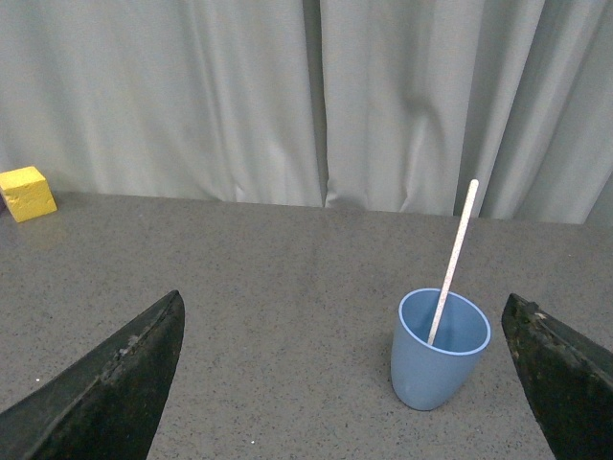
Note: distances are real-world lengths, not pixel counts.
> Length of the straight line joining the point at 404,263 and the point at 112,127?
~51.7 cm
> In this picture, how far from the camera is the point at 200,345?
Its depth is about 42.3 cm.
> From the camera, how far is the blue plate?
This image doesn't seem to have a blue plate in it.
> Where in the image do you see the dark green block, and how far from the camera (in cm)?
I don't see the dark green block anywhere in the frame.
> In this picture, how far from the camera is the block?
It's 59.6 cm away.
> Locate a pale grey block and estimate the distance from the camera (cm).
I'd need a view that shows the pale grey block, and this one doesn't.
